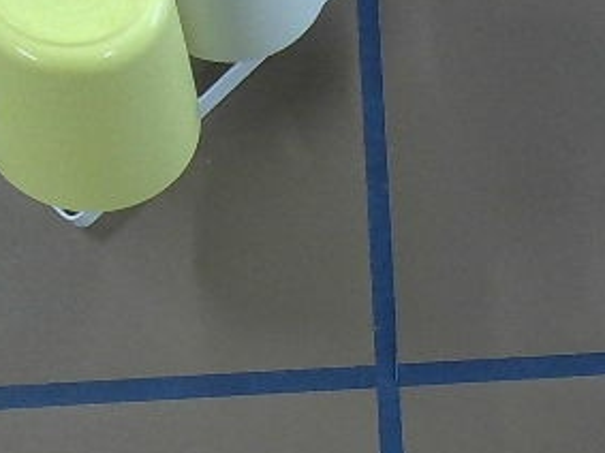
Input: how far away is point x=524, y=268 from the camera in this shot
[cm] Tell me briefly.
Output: Depth: 42.6 centimetres.
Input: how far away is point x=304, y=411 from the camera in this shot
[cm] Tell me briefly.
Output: Depth: 42.2 centimetres.
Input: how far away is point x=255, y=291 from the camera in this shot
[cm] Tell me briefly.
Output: Depth: 43.7 centimetres.
